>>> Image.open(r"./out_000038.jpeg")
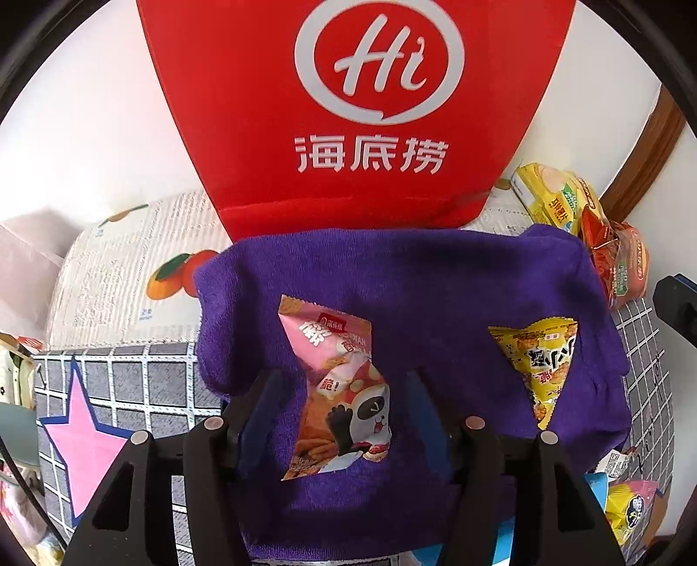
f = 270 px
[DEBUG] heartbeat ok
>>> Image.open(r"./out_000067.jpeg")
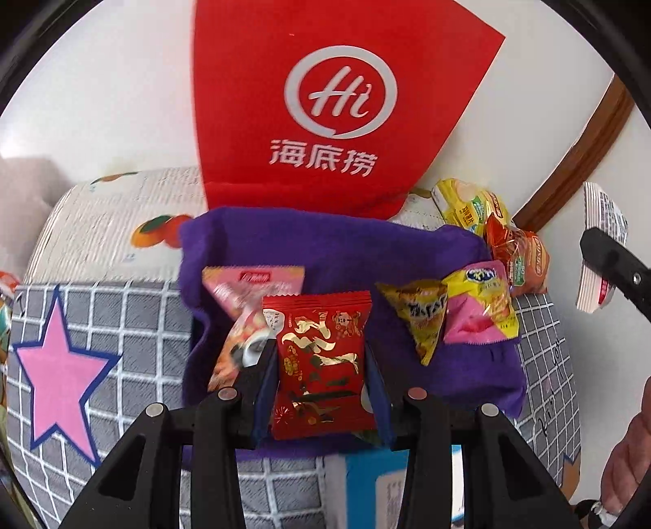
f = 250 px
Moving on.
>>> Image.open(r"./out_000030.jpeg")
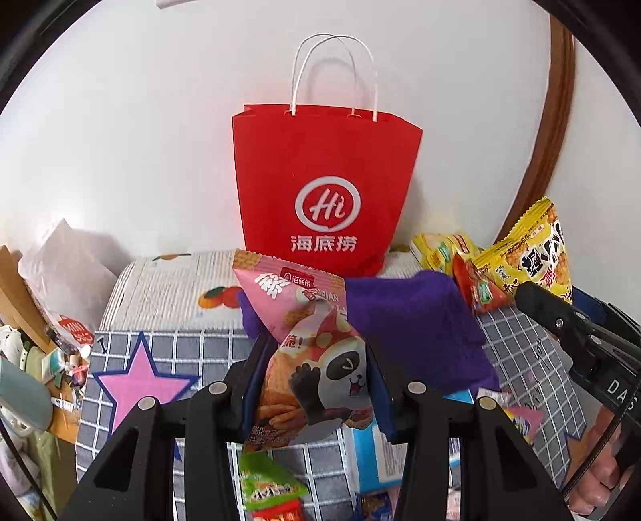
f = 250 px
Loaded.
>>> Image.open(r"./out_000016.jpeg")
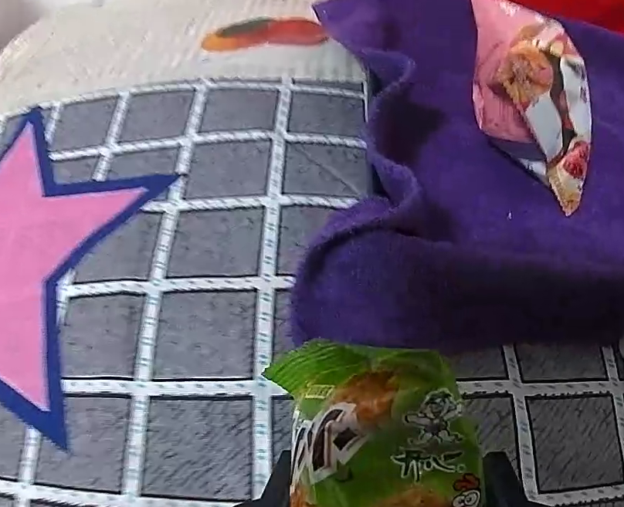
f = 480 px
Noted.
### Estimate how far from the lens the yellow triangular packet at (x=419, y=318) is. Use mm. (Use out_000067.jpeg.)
Approx. 209 millimetres.

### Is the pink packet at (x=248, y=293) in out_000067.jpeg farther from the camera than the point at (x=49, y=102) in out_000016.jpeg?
No.

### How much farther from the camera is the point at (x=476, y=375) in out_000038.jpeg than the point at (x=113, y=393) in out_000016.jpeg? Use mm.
27 millimetres.

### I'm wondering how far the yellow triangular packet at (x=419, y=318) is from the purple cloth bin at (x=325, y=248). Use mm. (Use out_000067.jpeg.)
Approx. 113 millimetres.

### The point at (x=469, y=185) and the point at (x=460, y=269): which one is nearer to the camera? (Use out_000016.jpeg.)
The point at (x=460, y=269).

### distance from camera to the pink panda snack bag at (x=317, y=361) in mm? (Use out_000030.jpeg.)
Approx. 88 millimetres.

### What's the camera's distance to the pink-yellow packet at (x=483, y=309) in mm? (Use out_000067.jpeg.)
Approx. 215 millimetres.

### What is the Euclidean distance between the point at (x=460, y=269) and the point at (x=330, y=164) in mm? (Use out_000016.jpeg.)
Approx. 91 millimetres.

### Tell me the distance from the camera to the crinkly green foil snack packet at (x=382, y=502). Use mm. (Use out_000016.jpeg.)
Approx. 84 millimetres.

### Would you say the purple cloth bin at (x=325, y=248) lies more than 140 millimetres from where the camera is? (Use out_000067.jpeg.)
Yes.

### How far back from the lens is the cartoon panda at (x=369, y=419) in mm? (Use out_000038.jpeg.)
Approx. 112 millimetres.

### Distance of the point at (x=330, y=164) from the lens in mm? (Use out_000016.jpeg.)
Approx. 204 millimetres.

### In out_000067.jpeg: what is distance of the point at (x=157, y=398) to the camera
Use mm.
Approx. 156 millimetres.

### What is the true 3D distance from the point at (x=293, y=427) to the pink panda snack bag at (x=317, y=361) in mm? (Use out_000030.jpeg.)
Approx. 29 millimetres.

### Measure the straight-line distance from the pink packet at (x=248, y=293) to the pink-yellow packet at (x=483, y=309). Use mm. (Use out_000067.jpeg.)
Approx. 222 millimetres.

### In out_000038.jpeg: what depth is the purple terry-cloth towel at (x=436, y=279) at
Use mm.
Approx. 200 millimetres.

